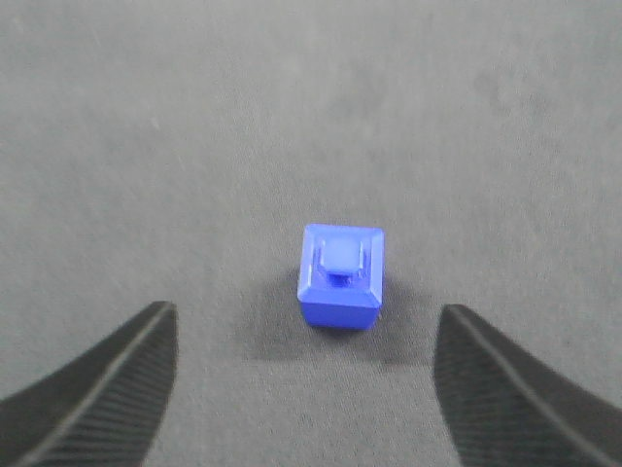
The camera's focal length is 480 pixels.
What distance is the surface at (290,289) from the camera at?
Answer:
around 33.6 centimetres
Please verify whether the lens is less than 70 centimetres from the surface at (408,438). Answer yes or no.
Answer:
yes
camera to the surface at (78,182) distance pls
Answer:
around 37.7 centimetres
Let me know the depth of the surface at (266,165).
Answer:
around 37.8 centimetres
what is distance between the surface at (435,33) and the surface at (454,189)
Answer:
around 15.4 centimetres
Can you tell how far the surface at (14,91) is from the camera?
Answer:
around 41.5 centimetres
